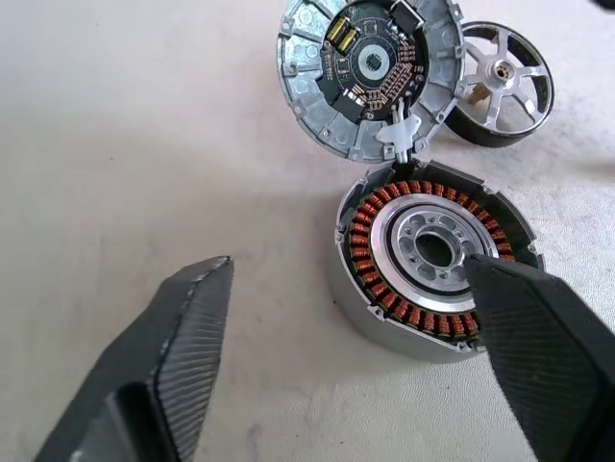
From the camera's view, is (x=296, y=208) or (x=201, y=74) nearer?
(x=296, y=208)

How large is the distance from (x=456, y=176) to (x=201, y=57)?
17.5 cm

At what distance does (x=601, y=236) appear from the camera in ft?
0.68

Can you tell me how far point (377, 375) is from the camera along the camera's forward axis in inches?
6.04

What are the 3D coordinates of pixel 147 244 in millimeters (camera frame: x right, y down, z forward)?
(-72, 5, 169)

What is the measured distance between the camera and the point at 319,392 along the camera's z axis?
14.7 centimetres

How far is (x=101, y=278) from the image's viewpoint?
0.16m

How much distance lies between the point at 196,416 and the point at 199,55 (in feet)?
0.76

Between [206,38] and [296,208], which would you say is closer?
[296,208]

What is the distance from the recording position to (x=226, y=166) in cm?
19.9

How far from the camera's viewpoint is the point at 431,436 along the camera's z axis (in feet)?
0.47

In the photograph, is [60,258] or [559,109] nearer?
[60,258]

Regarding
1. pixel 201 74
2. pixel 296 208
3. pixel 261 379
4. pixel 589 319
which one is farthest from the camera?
pixel 201 74

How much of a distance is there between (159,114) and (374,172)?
0.13 meters

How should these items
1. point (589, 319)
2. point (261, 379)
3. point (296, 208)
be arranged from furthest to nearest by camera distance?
1. point (296, 208)
2. point (261, 379)
3. point (589, 319)

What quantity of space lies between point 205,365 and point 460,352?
0.10m

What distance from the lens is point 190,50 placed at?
0.24 metres

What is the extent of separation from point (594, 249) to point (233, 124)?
0.680 ft

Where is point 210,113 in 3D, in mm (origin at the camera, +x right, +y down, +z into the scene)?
(-56, -69, 218)

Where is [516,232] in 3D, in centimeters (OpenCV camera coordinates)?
(9.3, -0.1, 17.0)

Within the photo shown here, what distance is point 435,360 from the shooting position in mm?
155

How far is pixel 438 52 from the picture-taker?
0.527ft

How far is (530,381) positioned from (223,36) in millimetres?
265
